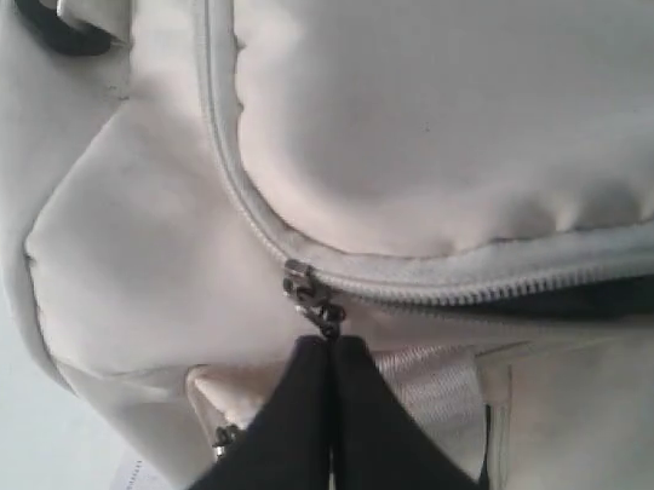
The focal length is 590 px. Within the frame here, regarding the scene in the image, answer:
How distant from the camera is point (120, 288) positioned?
142 mm

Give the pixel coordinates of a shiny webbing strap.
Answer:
(420, 375)

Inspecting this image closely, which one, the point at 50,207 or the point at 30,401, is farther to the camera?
the point at 30,401

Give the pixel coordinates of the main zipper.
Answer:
(566, 281)

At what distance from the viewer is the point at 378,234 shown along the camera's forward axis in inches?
4.81

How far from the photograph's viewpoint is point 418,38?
5.44 inches

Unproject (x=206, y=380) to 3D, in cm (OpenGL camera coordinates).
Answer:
(-2.9, -3.3, -14.5)

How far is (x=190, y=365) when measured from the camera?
146mm

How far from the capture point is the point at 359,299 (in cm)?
12.7

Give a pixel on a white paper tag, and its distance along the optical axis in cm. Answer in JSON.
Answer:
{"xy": [127, 484], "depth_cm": 30.5}

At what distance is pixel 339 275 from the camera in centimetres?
12.4

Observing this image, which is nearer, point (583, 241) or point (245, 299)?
point (583, 241)

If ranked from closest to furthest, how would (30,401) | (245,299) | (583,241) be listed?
(583,241)
(245,299)
(30,401)

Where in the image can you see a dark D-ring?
(57, 30)

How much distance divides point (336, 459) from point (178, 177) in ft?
0.27

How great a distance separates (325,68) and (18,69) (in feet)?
0.30

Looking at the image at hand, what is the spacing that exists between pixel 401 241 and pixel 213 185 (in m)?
0.05

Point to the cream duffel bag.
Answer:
(445,115)

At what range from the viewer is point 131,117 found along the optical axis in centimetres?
16.1

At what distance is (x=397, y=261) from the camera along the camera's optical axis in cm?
12.0

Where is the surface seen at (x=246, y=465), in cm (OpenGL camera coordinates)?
(-1.0, -2.7, -7.5)
